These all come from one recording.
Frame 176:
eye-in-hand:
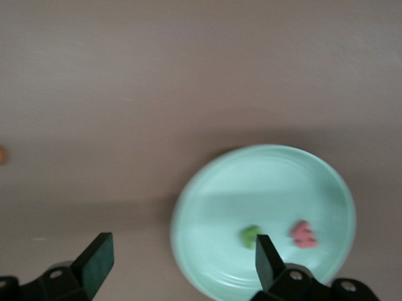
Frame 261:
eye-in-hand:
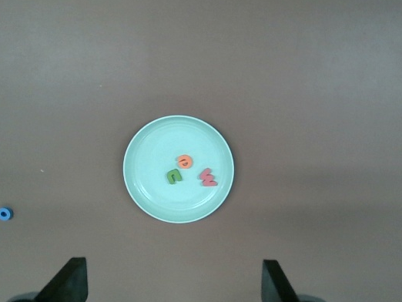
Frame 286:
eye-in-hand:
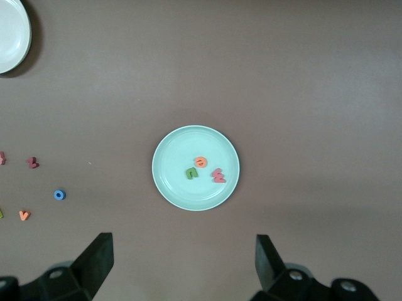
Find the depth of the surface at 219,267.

That's 608 millimetres.

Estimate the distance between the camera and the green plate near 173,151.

Depth: 565 millimetres.

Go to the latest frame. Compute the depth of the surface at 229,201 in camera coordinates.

I'd say 581 millimetres.

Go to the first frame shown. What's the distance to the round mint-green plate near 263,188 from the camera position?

Maybe 273 millimetres.

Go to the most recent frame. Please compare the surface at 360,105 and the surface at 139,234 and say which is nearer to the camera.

It looks like the surface at 360,105 is nearer.

